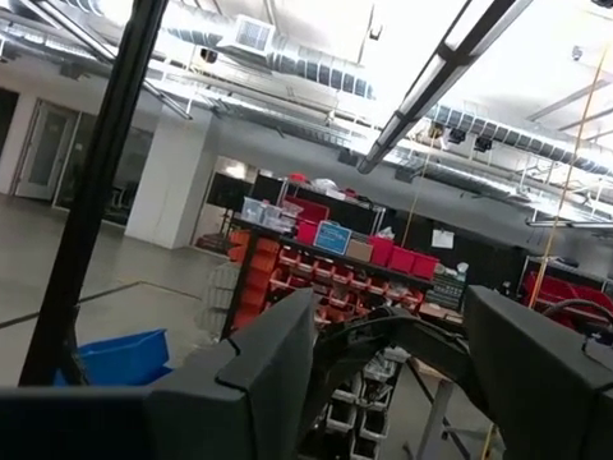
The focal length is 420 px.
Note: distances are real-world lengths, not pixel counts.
pixel (406, 107) distance from pixel (150, 203) = 4.15 metres
line length pixel (224, 291) to pixel (602, 40) = 3.19 metres
camera-to-pixel (224, 291) distance = 2.85 metres
